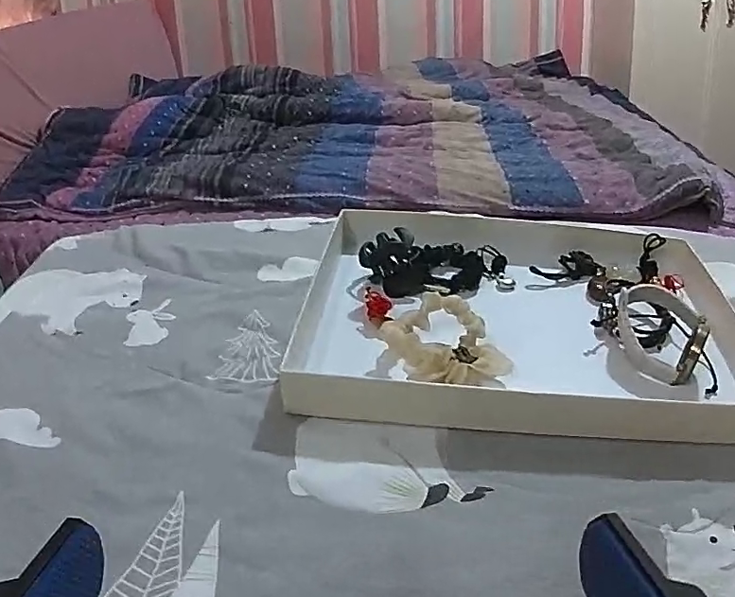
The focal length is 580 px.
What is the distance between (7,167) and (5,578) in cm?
166.6

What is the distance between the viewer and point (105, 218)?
129.9 cm

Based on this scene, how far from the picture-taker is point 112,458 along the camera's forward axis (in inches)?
12.30

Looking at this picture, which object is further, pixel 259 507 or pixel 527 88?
pixel 527 88

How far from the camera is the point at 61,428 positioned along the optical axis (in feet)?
1.089

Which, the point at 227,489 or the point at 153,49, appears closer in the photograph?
the point at 227,489

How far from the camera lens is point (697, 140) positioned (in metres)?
2.332

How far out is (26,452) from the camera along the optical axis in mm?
311

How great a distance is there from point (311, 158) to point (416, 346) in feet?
3.801

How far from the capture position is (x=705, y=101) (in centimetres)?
223.5

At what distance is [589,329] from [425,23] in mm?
2721

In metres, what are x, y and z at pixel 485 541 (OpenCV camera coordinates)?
(0.060, 0.119, 0.268)

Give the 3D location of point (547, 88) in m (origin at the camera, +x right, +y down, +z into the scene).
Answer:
(0.758, -0.897, 2.287)

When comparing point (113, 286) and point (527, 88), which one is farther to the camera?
point (527, 88)

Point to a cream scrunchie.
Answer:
(445, 346)

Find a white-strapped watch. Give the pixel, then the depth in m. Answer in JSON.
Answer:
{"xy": [660, 344], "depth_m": 0.407}

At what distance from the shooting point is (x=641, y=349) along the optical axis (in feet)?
1.239

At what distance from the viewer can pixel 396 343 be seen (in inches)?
14.53

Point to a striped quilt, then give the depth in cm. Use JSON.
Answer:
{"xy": [339, 155], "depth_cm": 147.6}

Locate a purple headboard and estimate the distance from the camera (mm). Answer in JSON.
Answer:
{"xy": [8, 108], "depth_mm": 1539}

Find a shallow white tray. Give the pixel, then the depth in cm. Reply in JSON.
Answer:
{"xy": [528, 412], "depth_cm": 32.1}

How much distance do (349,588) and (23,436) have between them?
232mm
